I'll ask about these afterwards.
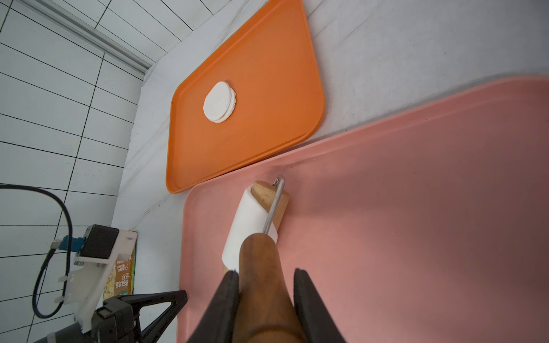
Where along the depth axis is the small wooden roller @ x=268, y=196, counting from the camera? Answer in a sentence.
Its depth is about 0.172 m.

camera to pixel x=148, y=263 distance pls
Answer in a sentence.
I'd say 0.333 m.

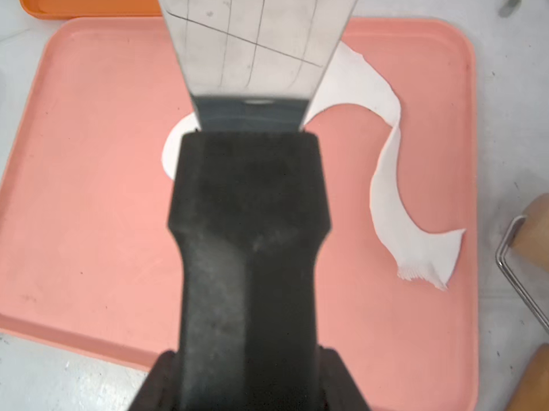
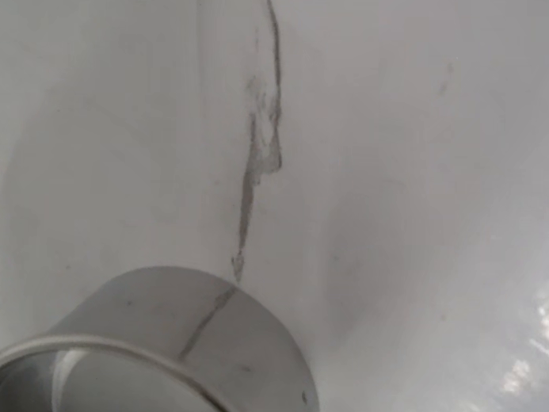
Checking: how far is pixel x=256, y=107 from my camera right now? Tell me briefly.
0.106 m or so.

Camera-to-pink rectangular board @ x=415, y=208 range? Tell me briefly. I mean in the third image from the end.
Maybe 0.138 m.

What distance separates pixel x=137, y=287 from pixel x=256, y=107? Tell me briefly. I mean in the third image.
Roughly 0.044 m in a straight line.

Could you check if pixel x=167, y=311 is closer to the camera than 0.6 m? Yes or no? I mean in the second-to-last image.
yes

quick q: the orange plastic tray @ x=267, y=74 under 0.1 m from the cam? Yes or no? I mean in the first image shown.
no

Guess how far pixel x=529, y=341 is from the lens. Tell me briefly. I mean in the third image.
0.108 m from the camera.

